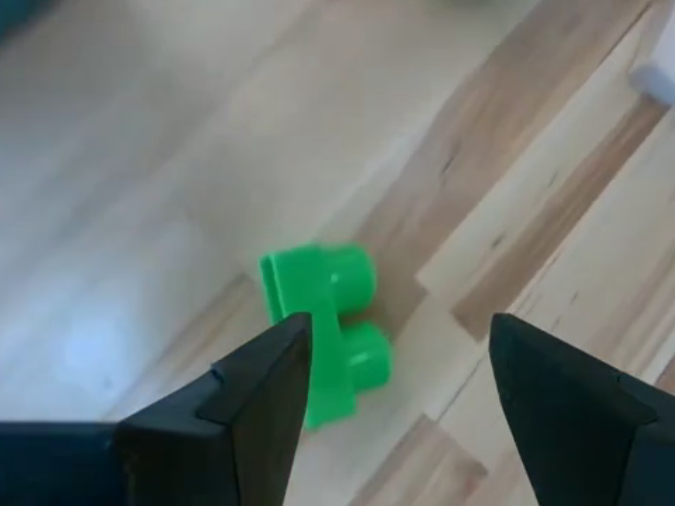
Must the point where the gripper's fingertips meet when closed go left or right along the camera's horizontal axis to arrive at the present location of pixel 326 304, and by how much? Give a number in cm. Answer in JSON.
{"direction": "left", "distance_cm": 2.1}

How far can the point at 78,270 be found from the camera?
0.18 meters

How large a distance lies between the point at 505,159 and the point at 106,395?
196mm

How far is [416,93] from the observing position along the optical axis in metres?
0.20

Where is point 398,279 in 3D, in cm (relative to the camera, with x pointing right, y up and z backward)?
(2.7, -1.1, -19.9)

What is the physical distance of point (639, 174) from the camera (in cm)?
22.4

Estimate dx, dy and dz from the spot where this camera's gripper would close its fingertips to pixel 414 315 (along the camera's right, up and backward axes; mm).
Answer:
(17, -8, -92)

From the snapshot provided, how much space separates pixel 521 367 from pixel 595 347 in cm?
15.8

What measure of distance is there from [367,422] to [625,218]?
6.42 inches

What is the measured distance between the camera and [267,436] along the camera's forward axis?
72 mm

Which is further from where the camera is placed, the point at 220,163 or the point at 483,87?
the point at 483,87

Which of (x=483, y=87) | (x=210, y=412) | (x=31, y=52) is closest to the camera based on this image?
(x=210, y=412)

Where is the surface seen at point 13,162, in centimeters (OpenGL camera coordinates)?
(-11.9, 3.3, -17.5)

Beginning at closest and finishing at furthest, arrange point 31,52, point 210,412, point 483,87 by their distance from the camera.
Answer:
point 210,412, point 31,52, point 483,87

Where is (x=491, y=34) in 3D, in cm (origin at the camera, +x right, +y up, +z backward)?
(7.3, 10.4, -21.1)

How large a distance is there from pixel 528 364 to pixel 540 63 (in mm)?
184

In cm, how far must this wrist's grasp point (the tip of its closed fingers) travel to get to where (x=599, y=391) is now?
4.8

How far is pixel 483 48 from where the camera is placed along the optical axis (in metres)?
0.21

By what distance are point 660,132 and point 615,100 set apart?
32 mm

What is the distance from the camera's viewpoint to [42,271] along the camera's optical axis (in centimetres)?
17.5

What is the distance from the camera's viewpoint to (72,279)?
0.18m

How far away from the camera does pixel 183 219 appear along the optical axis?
184mm

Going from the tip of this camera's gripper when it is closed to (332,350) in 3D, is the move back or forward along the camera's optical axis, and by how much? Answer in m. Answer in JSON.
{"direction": "forward", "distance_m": 0.055}

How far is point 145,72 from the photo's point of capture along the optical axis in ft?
0.60

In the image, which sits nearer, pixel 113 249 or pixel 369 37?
pixel 113 249

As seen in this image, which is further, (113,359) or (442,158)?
(442,158)
